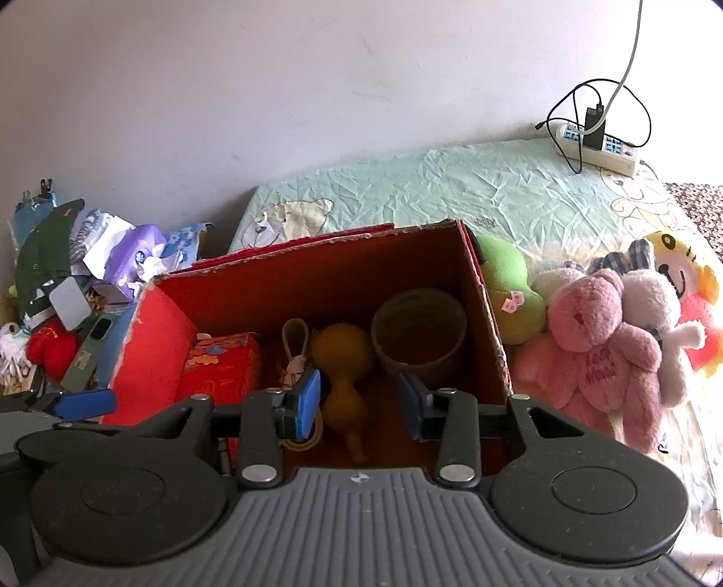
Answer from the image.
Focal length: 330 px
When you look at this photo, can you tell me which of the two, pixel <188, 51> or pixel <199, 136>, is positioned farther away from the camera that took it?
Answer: Pixel <199, 136>
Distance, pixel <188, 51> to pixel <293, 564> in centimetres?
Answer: ~67.6 centimetres
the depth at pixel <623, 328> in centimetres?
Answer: ~19.1 centimetres
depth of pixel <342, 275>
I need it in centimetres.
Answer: ~29.4 centimetres
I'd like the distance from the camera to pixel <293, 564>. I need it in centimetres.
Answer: ~3.5 centimetres
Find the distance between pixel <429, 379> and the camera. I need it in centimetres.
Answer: ~26.3 centimetres
